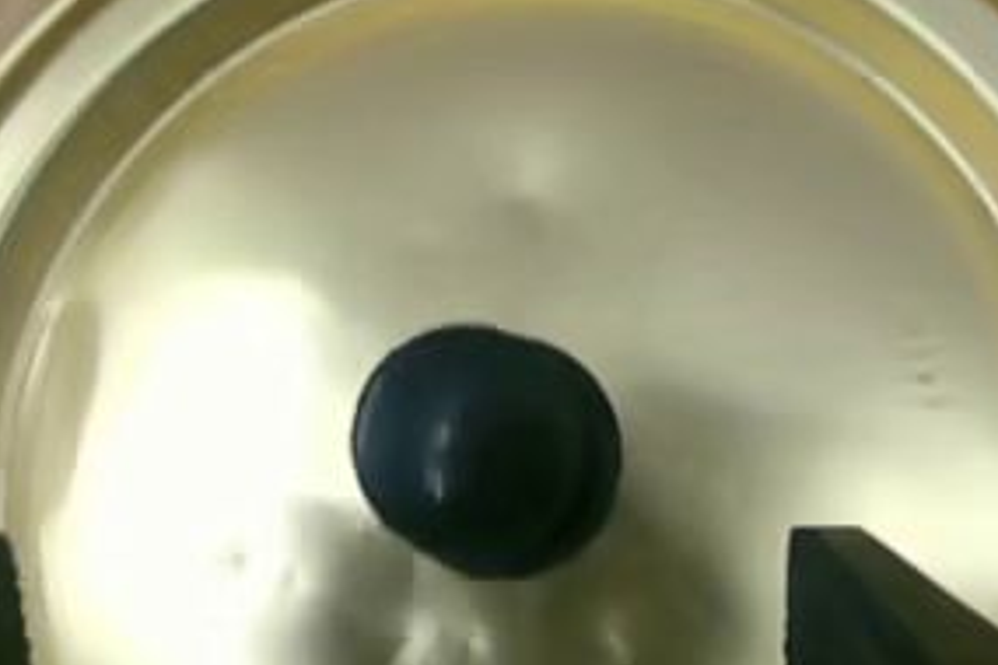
<question>To touch the lid and then the black knob, should the gripper travel to the right or left?</question>
<answer>Left</answer>
<question>If the camera image were flipped horizontally, on which side of the black knob would the lid appear, left or right?</question>
<answer>Left</answer>
<question>If you scatter-plot the objects' pixel coordinates on matplotlib's default y-up axes without inverting them, which of the black knob or the lid is plotted lower?</question>
<answer>The lid</answer>
<question>Sweeping a ruler's edge top-to-bottom across the picture, which object does it meet first, the lid or the black knob?</question>
<answer>The lid</answer>
